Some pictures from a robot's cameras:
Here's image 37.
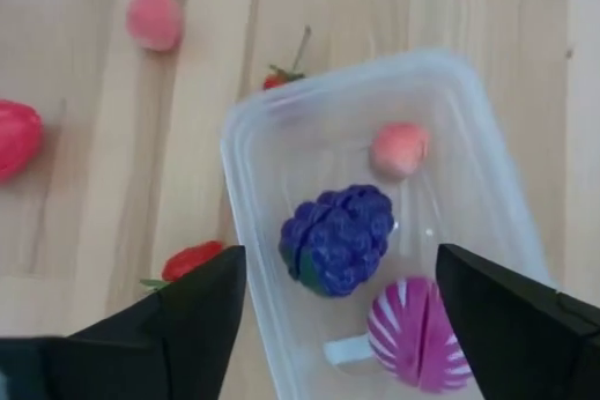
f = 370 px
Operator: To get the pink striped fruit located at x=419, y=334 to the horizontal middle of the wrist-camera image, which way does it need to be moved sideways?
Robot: left
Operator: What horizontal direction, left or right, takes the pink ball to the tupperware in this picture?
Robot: right
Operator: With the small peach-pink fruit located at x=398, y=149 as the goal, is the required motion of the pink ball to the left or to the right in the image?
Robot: right
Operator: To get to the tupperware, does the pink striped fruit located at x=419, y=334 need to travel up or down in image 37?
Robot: up
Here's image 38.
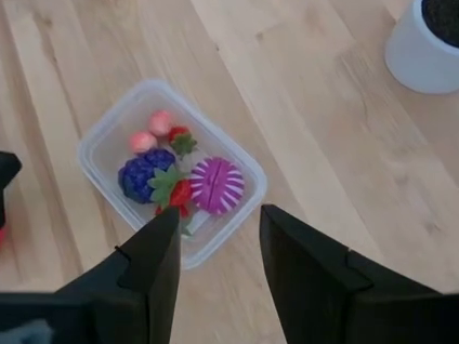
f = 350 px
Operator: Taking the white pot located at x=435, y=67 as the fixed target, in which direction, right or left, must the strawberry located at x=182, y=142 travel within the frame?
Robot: right
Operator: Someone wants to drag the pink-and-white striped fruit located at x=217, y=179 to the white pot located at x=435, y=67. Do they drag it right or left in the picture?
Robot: right
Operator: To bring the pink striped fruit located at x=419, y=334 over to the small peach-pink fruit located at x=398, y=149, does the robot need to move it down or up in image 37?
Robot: up
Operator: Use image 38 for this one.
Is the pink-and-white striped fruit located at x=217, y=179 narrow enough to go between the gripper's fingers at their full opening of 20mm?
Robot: no
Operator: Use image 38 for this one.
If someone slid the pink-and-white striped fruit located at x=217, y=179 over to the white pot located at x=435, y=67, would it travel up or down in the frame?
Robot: up
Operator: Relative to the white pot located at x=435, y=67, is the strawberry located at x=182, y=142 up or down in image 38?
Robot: down
